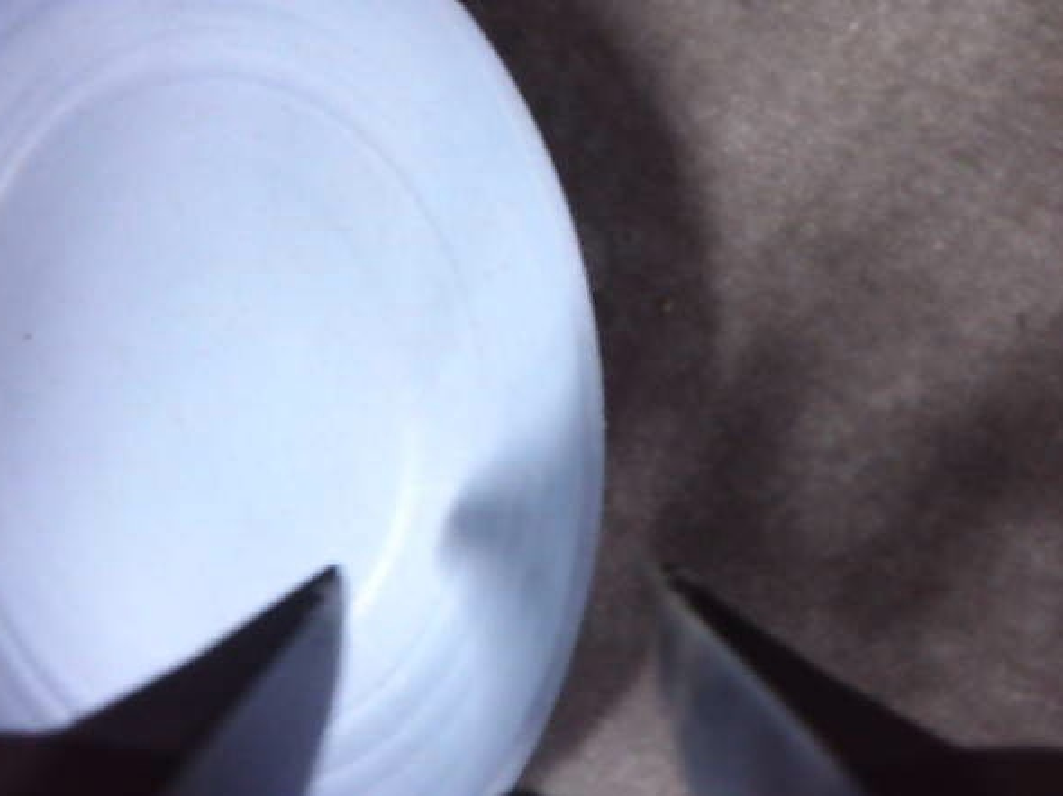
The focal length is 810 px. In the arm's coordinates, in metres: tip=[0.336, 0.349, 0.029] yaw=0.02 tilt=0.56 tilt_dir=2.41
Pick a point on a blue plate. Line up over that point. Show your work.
Blue plate: pixel (209, 361)
Spot straight below the gripper: (510, 586)
Offset right in the image: about -0.068 m
Offset up in the image: about 0.038 m
Image right, in the arm's axes = (cos(yaw), sin(yaw)) = (cos(0.02), sin(0.02)) = (1.000, 0.020)
Image up, in the arm's axes = (-sin(yaw), cos(yaw)) = (-0.020, 1.000)
Move = offset right * image right + offset up * image up = -0.068 * (1.000, 0.020) + 0.038 * (-0.020, 1.000) = (-0.069, 0.037) m
Target = tip + move = (0.336, 0.349) + (-0.069, 0.037) = (0.267, 0.386) m
Distance to move = sqrt((-0.069)^2 + 0.037^2) = 0.078 m
Already lined up (within 0.02 m)? 0.078 >= 0.02, so no
